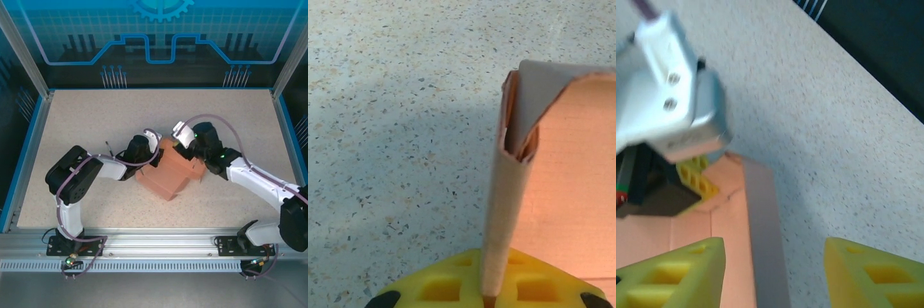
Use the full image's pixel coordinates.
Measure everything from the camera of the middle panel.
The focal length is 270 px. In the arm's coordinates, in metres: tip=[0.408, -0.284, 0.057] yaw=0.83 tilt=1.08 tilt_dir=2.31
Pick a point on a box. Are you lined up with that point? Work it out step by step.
Box: pixel (503, 220)
Spot straight below the gripper: (489, 263)
Gap right in the picture: about -0.006 m, ignoring height (the point only appears right of the landing spot because of the viewpoint)
Gap up in the picture: about -0.004 m
Picture right, in the arm's axes = (cos(yaw), sin(yaw)) = (cos(0.83), sin(0.83)) = (0.675, 0.738)
Picture up, in the arm's axes = (-sin(yaw), cos(yaw)) = (-0.738, 0.675)
Move = gap right * picture right + gap up * picture up = -0.006 * (0.675, 0.738) + (-0.004) * (-0.738, 0.675) = (-0.001, -0.007) m
Goal = tip + move = (0.408, -0.284) + (-0.001, -0.007) = (0.407, -0.291) m
Distance to move = sqrt((-0.001)^2 + (-0.007)^2) = 0.007 m
Lined up (within 0.02 m)? 0.007 < 0.02, so yes
